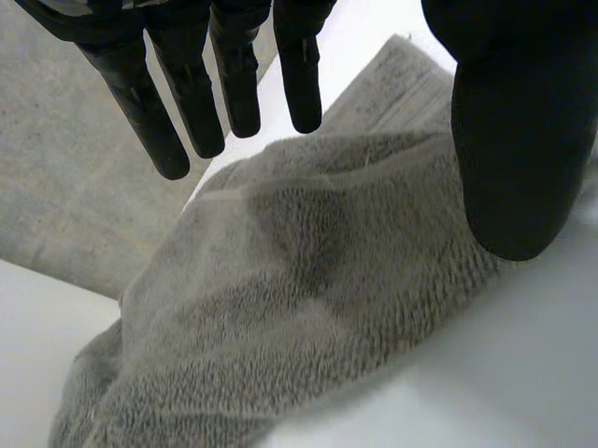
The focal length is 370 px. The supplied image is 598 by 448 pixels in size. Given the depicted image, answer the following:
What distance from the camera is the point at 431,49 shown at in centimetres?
21.8

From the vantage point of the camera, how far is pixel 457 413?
0.111m

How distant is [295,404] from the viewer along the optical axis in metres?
0.145

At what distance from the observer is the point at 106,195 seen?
512mm

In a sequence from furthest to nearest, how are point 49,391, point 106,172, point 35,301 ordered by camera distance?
point 106,172 > point 35,301 > point 49,391

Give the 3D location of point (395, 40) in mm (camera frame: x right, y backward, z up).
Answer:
(65, -247, 127)

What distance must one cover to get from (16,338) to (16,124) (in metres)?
0.266

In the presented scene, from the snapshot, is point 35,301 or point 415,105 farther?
point 35,301

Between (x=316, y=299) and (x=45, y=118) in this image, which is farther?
(x=45, y=118)

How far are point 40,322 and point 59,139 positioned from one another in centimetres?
23.3

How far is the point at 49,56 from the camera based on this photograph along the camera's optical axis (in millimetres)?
445

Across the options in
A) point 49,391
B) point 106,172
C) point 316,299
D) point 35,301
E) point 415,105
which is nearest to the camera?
point 316,299

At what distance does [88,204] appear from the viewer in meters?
0.506

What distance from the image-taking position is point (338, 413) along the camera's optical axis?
0.464 feet

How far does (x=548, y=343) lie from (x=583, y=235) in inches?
1.32

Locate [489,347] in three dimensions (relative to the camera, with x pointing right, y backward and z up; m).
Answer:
(0.057, -0.110, -0.037)

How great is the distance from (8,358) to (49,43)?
1.195 feet

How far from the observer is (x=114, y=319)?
0.483 m

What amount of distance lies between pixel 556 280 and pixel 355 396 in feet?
0.262

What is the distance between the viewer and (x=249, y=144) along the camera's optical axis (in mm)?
435

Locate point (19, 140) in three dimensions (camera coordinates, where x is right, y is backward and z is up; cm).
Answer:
(-35.2, -45.5, 10.9)

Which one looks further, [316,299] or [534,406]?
[316,299]

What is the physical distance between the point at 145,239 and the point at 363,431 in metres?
0.494
